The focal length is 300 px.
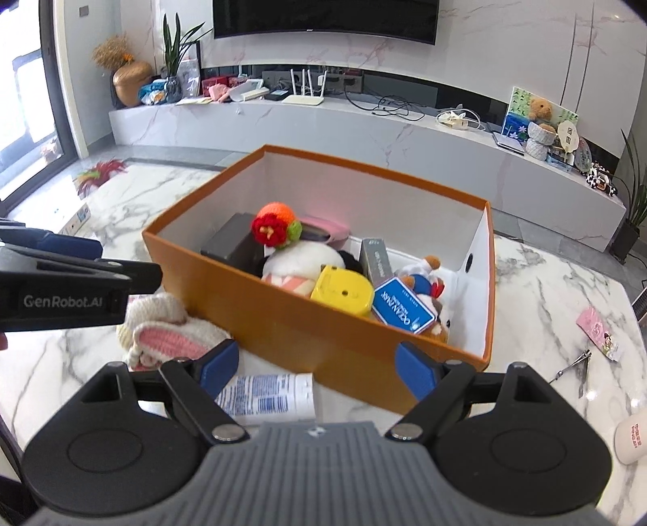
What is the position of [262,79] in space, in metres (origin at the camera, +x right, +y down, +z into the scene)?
(-0.328, -1.114, 1.475)

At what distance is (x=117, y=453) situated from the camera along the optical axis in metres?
0.042

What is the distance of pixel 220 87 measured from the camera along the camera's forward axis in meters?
1.452

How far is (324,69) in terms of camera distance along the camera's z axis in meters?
1.344

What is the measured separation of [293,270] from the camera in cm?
27.6

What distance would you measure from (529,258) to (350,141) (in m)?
1.135

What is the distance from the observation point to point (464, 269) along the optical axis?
343 millimetres

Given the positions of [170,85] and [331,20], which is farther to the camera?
[170,85]

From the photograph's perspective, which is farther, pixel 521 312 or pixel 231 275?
pixel 521 312

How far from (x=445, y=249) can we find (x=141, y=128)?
222.6 cm

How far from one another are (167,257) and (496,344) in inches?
13.98

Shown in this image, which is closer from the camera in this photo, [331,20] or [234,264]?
[234,264]

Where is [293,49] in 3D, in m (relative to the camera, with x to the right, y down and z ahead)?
(-0.137, -1.213, 1.322)

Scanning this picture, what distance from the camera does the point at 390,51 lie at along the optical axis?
3.852 ft

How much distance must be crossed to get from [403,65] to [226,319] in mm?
1509

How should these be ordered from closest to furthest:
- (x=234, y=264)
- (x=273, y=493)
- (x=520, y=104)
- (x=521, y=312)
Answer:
(x=273, y=493)
(x=234, y=264)
(x=521, y=312)
(x=520, y=104)

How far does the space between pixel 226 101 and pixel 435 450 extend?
70.40 inches

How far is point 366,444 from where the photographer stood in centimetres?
5.3

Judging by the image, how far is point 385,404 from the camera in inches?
9.62

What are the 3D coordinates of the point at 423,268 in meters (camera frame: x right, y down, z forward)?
(0.109, -0.005, 0.305)

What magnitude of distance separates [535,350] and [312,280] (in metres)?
0.283

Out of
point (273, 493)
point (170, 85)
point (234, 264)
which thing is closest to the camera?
point (273, 493)

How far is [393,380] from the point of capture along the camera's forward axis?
0.213 metres
